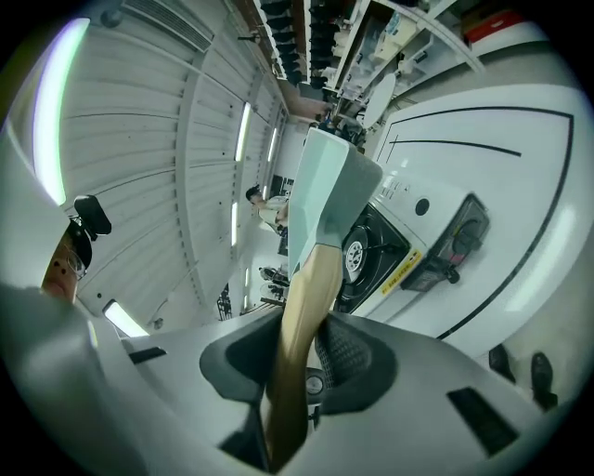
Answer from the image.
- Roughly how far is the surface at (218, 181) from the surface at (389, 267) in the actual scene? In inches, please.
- About 149.7 inches
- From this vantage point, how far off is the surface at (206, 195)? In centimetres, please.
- About 270.4 centimetres
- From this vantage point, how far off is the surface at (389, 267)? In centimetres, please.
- About 21.2 centimetres
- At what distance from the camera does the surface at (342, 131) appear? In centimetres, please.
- About 275.2 centimetres
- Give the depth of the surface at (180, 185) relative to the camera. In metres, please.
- About 1.738 metres
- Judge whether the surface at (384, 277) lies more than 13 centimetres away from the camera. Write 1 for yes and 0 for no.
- 1
